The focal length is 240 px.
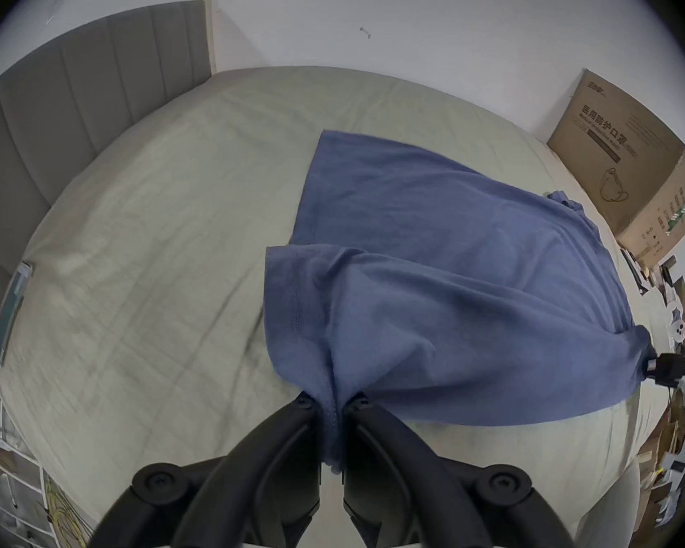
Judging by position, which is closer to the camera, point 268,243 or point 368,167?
point 268,243

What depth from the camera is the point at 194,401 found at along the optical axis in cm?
11.8

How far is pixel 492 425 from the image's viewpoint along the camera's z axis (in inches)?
5.05

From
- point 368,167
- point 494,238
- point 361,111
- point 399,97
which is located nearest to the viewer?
point 494,238

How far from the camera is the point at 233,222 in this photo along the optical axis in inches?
7.82

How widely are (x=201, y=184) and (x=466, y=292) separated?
0.941 ft

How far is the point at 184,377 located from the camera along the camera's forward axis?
12.4cm

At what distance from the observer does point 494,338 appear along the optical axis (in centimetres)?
15.4

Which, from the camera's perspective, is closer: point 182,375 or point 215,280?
point 182,375

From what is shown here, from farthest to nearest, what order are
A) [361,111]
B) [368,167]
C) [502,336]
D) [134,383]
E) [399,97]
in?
[399,97]
[361,111]
[368,167]
[502,336]
[134,383]

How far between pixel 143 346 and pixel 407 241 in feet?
0.78

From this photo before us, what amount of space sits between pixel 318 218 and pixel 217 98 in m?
0.49

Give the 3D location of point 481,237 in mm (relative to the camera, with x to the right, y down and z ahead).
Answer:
(149, -41, 224)

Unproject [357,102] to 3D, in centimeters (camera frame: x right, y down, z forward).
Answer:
(3.5, -35.4, 40.7)

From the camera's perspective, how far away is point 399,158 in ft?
0.91

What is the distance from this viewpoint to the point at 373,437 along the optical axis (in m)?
0.06

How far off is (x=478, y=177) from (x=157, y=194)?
414 millimetres

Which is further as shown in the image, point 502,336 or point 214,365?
point 502,336

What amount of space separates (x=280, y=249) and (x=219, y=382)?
10.7 centimetres

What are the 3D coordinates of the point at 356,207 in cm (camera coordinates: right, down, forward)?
(1.4, -6.5, 22.3)

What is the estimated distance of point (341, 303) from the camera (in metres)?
0.16

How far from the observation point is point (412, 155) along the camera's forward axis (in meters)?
0.28

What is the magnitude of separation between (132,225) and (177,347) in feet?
0.53
